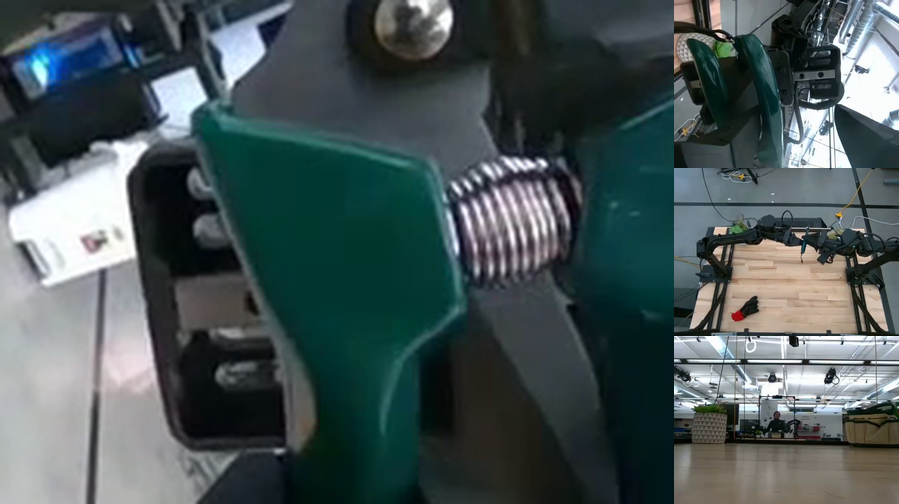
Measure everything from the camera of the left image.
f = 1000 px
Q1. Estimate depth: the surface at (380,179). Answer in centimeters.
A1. 8.9

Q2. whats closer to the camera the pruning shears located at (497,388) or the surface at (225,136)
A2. surface at (225,136)

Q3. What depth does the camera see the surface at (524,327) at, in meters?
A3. 0.116

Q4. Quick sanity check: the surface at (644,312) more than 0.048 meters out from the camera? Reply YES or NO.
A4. YES.

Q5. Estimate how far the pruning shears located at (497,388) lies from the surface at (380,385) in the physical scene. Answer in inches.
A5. 1.1

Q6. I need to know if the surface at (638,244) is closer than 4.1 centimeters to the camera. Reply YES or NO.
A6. NO.

